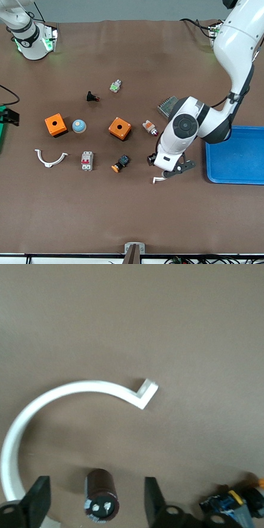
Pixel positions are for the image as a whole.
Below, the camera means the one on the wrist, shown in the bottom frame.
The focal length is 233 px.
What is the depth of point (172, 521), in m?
0.104
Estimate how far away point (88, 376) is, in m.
0.221
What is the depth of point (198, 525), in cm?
10.9
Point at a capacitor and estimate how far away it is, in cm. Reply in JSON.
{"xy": [101, 495], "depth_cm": 19.3}
